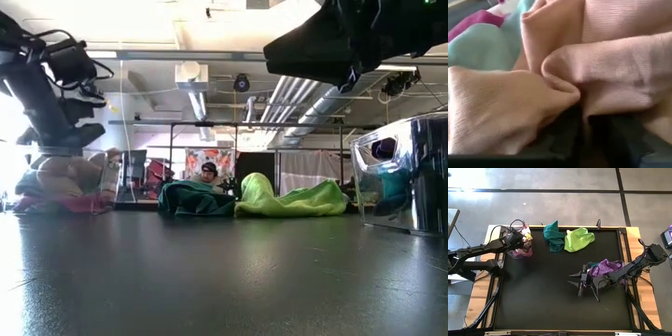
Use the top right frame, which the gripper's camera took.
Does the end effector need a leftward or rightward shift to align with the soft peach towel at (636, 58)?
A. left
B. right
B
